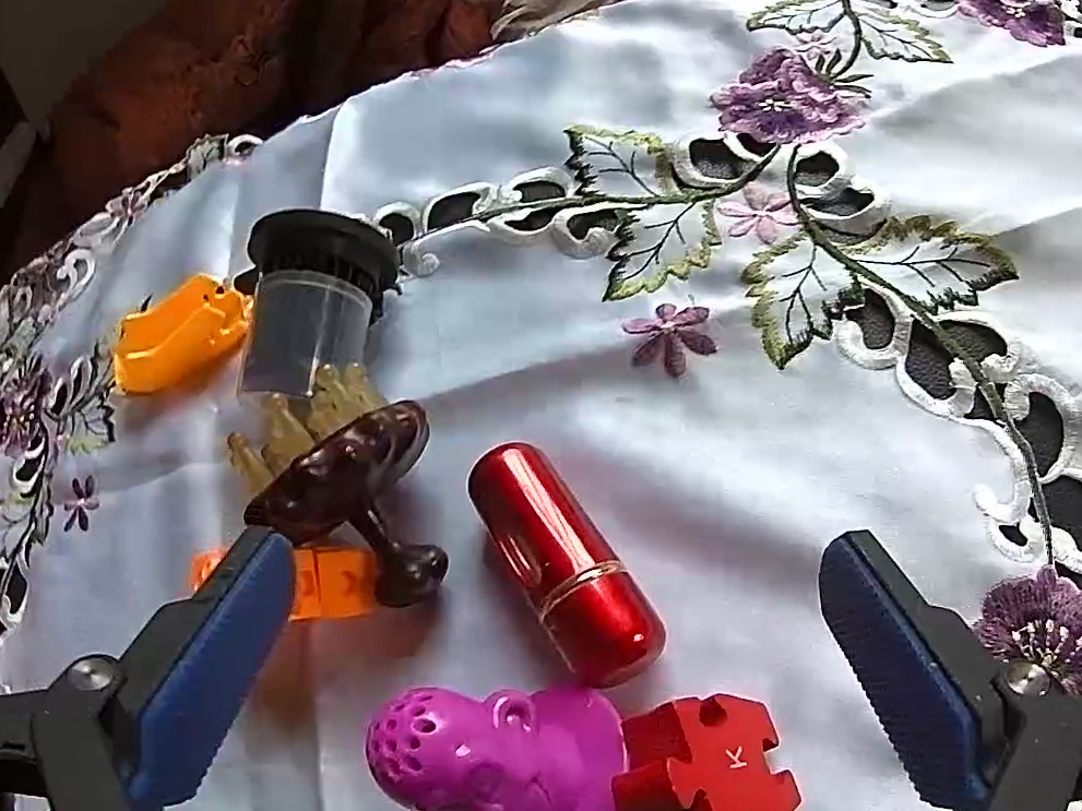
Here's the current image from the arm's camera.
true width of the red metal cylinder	2.5 centimeters
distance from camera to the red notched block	11.2 centimeters
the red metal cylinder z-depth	15.9 centimeters
